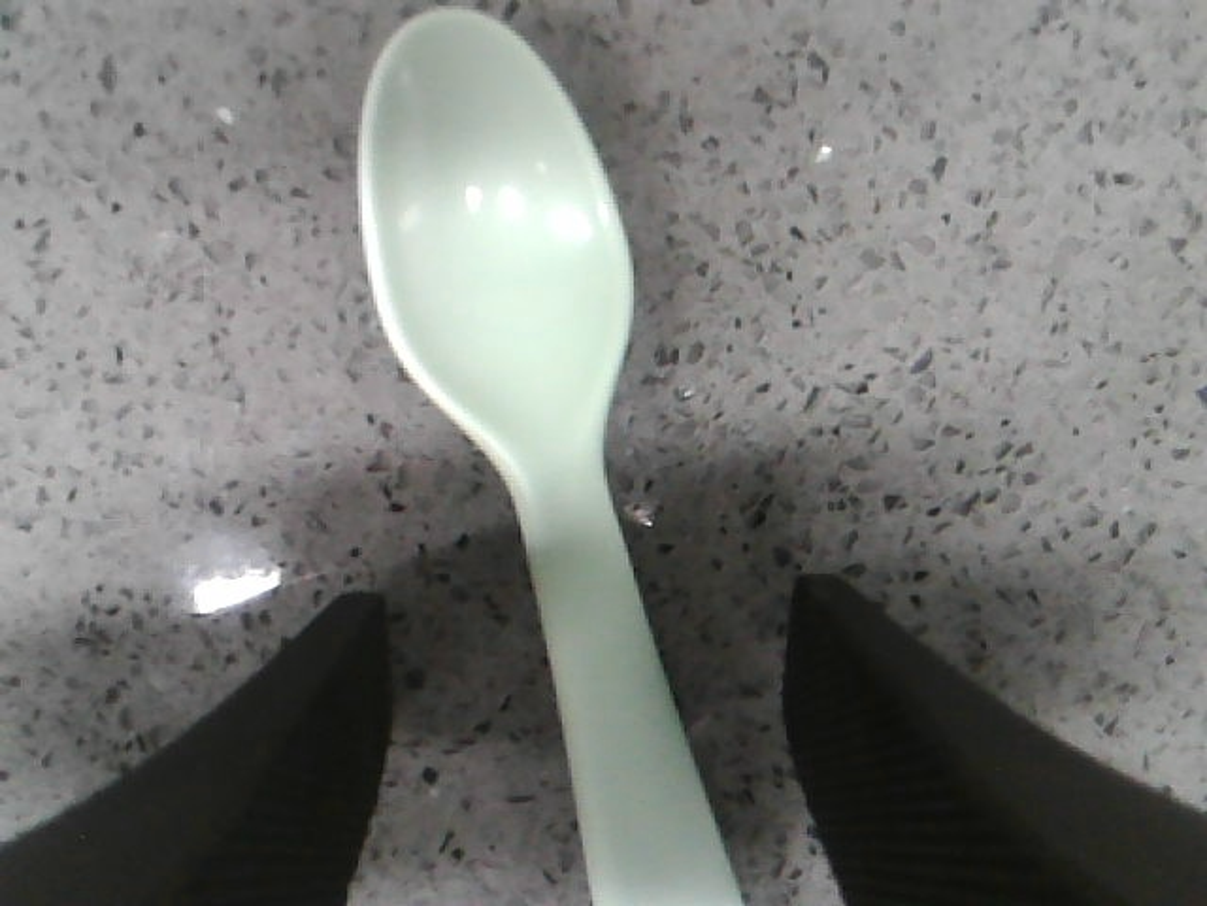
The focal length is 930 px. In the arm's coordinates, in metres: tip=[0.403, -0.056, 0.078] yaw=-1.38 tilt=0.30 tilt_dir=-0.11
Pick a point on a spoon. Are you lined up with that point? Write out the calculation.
Spoon: at (496, 250)
Going straight down, the gripper lands at: (581, 646)
Offset right in the picture ≈ -0.010 m
Offset up in the picture ≈ 0.052 m
Picture right, in the arm's axes = (cos(yaw), sin(yaw)) = (cos(-1.38), sin(-1.38)) = (0.190, -0.982)
Picture up, in the arm's axes = (-sin(yaw), cos(yaw)) = (0.982, 0.190)
Move = offset right × picture right + offset up × picture up = -0.010 × (0.190, -0.982) + 0.052 × (0.982, 0.190) = (0.049, 0.020) m
Target = tip + move = (0.403, -0.056) + (0.049, 0.020) = (0.452, -0.036) m
Length of the move = √(0.049² + 0.020²) = 0.053 m
Lined up (within 0.02 m)? 0.053 ≥ 0.02, so no
